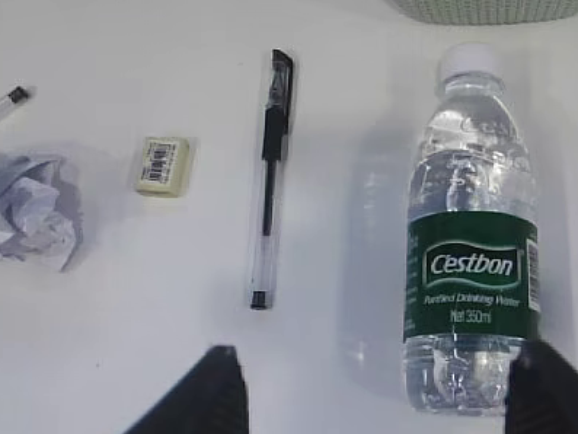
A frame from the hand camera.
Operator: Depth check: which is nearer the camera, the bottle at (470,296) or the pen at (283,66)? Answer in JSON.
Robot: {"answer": "bottle"}
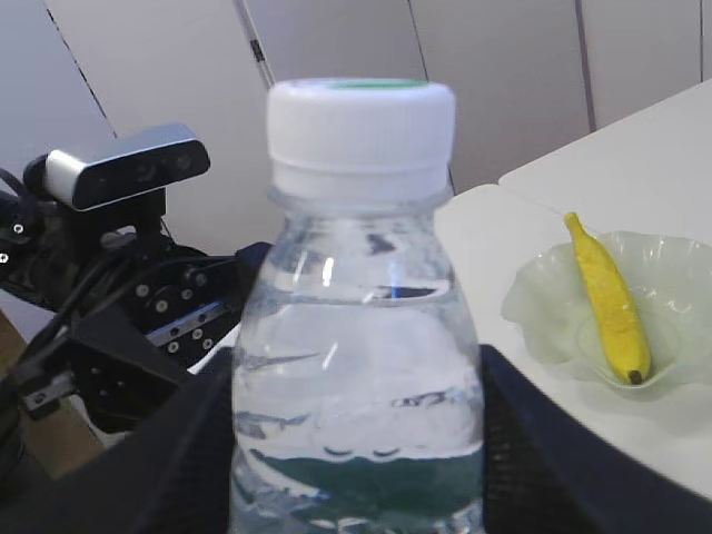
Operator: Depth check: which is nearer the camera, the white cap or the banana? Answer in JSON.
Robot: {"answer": "white cap"}
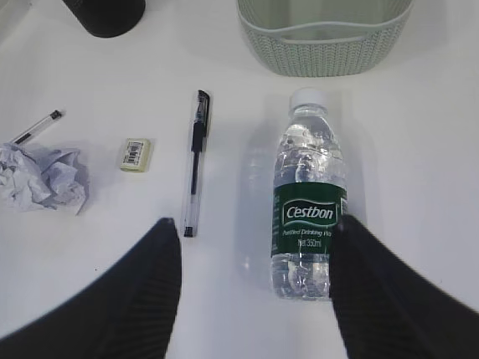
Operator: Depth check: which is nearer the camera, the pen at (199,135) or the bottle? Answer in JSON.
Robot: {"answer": "bottle"}
